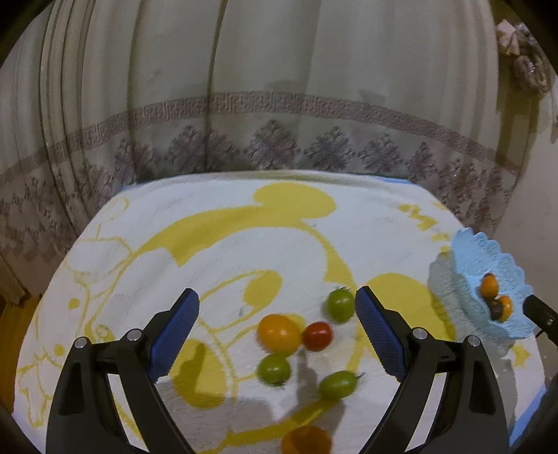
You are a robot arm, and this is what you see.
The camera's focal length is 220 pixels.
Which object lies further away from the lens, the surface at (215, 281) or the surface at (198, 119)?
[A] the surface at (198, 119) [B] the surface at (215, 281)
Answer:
[A] the surface at (198, 119)
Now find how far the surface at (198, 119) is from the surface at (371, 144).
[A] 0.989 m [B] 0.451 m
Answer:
[B] 0.451 m
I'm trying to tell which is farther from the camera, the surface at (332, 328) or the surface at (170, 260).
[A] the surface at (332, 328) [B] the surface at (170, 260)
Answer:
[B] the surface at (170, 260)
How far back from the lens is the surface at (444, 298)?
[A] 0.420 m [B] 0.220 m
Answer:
[B] 0.220 m
